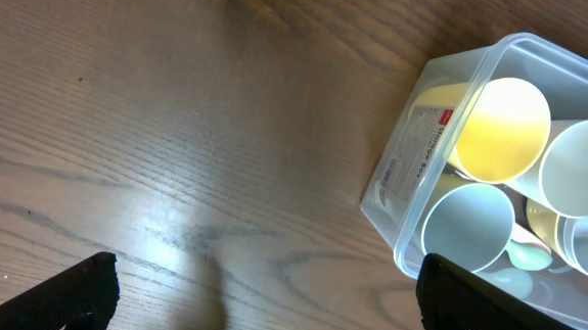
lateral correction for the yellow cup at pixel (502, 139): Right
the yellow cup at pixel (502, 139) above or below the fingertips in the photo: Above
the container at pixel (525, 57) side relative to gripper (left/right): Right
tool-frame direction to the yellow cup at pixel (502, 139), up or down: Down
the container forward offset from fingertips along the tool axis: 6.5 inches
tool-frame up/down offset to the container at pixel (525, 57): Up by 1.3 inches
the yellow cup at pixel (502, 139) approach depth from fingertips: 6.4 inches
